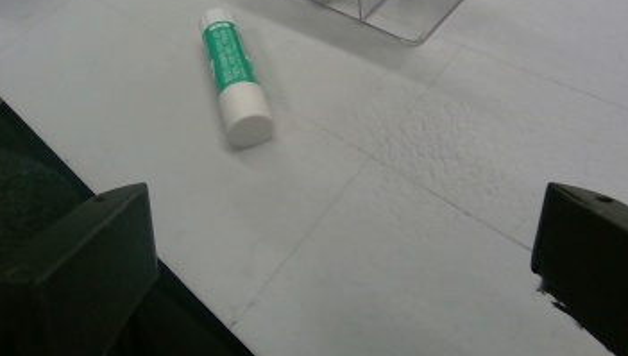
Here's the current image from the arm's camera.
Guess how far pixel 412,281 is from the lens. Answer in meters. 0.173 meters
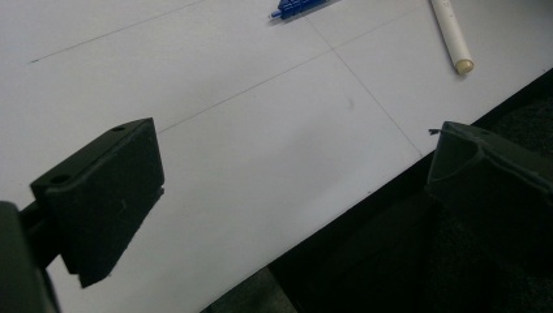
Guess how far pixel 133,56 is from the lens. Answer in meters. 0.203 meters
